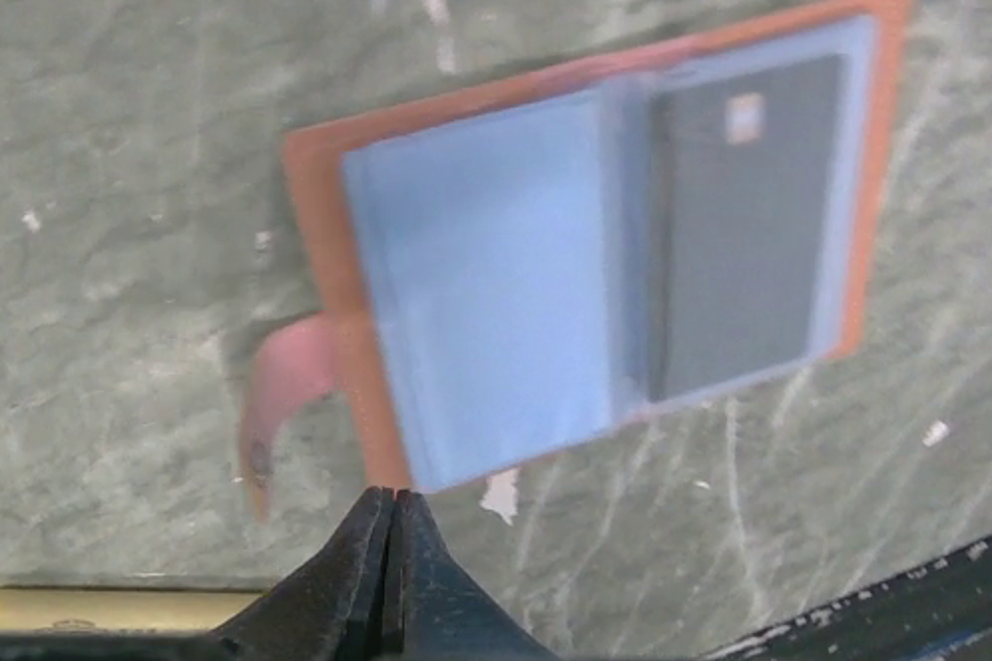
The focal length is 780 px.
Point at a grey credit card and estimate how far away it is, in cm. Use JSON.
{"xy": [742, 146], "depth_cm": 20.0}
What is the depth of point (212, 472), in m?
0.20
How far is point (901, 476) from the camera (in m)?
0.30
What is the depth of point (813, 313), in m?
0.23
